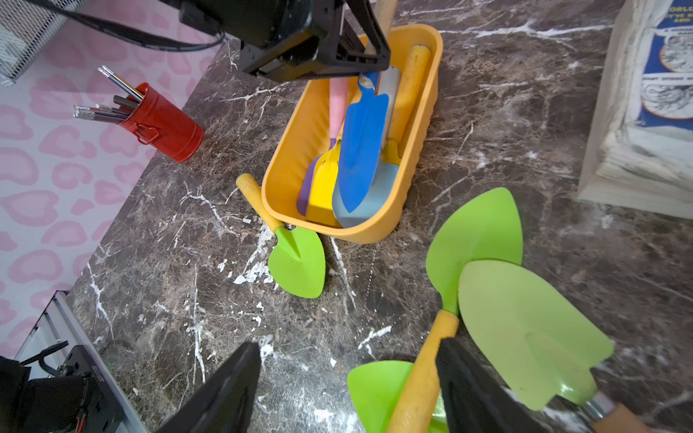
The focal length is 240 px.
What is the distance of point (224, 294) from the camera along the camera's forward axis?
33.4 cm

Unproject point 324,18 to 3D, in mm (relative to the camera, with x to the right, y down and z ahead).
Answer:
(-10, -100, 131)

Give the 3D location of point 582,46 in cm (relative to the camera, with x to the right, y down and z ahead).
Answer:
(25.0, -16.7, 25.3)

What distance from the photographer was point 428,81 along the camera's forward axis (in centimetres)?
23.5

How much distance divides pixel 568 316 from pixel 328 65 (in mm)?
236

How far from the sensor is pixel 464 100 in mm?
289

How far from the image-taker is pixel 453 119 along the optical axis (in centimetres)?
28.6

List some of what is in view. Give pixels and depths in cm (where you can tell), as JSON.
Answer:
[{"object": "blue-bladed toy shovel", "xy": [362, 150], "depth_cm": 23.8}, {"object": "yellow shovel", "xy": [324, 183], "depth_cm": 29.8}, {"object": "light blue shovel", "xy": [374, 202]}]

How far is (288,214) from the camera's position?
0.942ft

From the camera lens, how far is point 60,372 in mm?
394

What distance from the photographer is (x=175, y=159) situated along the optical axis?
1.719 feet

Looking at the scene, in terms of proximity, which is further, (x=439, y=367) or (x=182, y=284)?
(x=182, y=284)

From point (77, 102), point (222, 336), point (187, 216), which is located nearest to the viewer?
point (222, 336)

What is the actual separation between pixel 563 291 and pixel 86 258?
873 millimetres

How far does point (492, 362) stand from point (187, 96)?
0.86 meters

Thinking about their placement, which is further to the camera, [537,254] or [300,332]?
[300,332]

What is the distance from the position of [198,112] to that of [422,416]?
691 millimetres

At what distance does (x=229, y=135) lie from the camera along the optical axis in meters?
0.49
